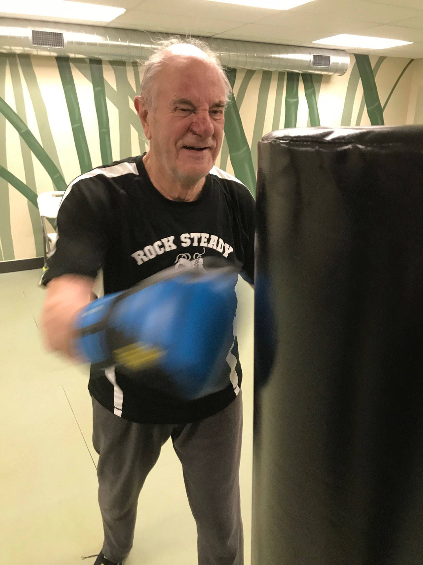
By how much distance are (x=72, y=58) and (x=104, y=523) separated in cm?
446

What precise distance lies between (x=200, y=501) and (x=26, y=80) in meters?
4.46

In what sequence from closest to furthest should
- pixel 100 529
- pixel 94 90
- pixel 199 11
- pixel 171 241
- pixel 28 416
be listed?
pixel 171 241, pixel 100 529, pixel 28 416, pixel 199 11, pixel 94 90

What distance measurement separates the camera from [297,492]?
0.60 meters

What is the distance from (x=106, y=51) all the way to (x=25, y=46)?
74 cm

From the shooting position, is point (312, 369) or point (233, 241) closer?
point (312, 369)

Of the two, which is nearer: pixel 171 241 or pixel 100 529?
pixel 171 241

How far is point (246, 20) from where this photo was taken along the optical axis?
3.99m

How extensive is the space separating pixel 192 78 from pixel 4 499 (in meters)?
1.80

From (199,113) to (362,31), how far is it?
15.0 ft

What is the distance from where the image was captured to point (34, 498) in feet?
5.88

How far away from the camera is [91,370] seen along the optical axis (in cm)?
115

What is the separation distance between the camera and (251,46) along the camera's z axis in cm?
486

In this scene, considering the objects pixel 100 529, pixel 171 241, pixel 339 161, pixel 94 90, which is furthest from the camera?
pixel 94 90

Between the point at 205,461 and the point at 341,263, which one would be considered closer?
the point at 341,263

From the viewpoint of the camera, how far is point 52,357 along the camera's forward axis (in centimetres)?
282

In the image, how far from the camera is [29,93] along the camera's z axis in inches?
169

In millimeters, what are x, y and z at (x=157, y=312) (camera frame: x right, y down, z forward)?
(-80, 45, 635)

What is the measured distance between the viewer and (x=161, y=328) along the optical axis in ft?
2.04

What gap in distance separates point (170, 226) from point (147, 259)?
0.32 feet

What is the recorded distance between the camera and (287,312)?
0.56 meters

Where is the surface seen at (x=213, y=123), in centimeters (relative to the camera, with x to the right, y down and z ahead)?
(1, -38, 101)

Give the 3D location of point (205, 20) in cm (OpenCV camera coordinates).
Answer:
(-5, -248, 401)
